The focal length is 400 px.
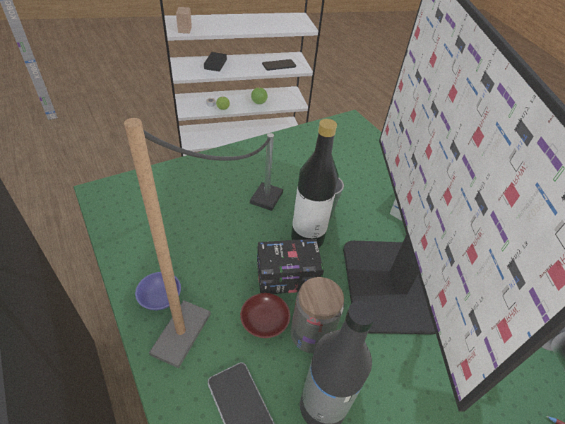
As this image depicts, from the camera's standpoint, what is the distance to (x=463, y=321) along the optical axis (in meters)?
0.524

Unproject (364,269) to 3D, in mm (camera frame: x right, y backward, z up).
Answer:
(172, -849, -121)

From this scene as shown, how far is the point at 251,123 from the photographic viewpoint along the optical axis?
6.874ft

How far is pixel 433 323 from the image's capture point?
0.612 metres

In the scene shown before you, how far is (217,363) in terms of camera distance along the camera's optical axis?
0.700 m

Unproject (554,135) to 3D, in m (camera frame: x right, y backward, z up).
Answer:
(0.252, -0.376, 0.071)

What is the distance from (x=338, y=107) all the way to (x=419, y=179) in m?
2.037

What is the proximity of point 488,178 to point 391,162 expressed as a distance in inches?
14.19

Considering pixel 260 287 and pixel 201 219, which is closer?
pixel 260 287

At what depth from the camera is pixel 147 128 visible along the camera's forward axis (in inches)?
91.35

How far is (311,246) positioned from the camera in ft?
2.631

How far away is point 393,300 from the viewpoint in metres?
0.801

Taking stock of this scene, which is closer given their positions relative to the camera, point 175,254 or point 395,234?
point 175,254

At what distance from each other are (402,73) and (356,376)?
0.572m

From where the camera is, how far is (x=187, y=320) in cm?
73.5

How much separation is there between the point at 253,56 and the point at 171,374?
1.518 m

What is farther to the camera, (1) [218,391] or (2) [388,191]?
(2) [388,191]
